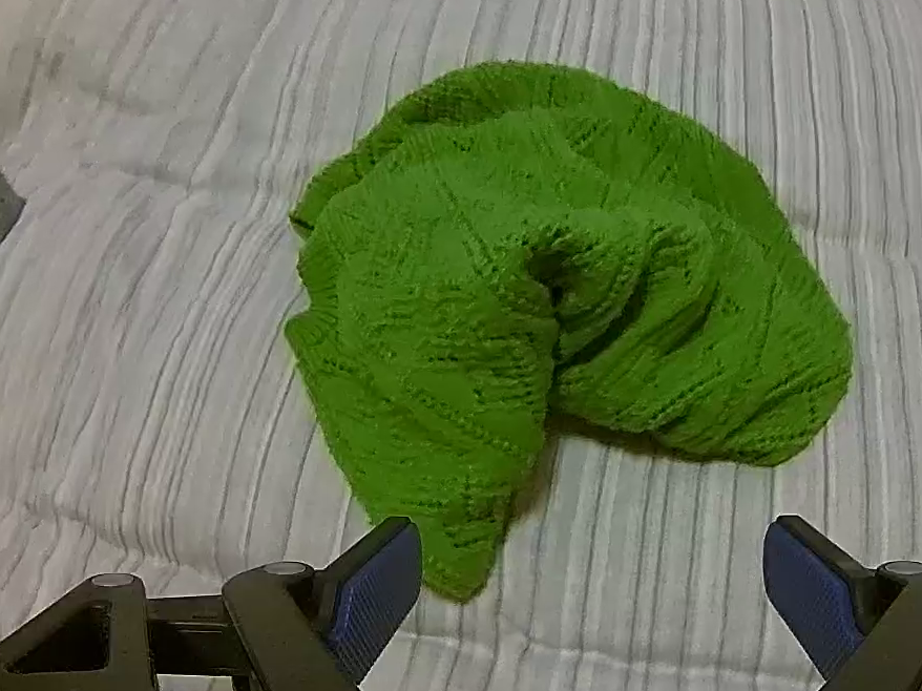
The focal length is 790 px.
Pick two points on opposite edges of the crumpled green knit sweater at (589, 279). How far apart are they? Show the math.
True span ~ 30.6 cm
Opposite edges: (310, 401), (774, 199)
Span in pixels = sqrt((774 - 310)**2 + (401 - 199)**2) = 506 px
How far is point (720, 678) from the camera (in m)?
0.36
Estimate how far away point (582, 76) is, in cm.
51.8
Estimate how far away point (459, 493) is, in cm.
36.7
